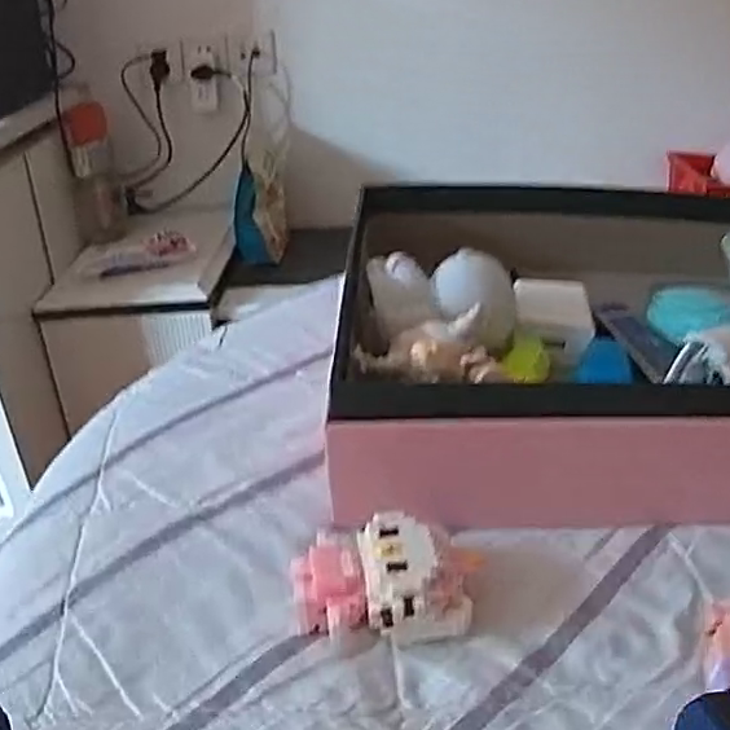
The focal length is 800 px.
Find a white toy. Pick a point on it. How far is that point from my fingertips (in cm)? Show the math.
Where the fingertips would meet: pixel (334, 676), depth: about 13.1 cm
White toy: pixel (473, 280), depth: about 34.0 cm
Ahead = object depth - fingertip depth = 34.0 - 13.1 = 20.9 cm
Right of the fingertips: about 6.0 cm
Down from the fingertips: about -11.7 cm
Distance = sqrt(ahead^2 + right^2 + down^2) = sqrt(20.9^2 + 6.0^2 + (-11.7)^2) = 24.7 cm
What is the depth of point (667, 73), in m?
1.244
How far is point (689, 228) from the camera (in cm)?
43.4
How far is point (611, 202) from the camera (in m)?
0.431
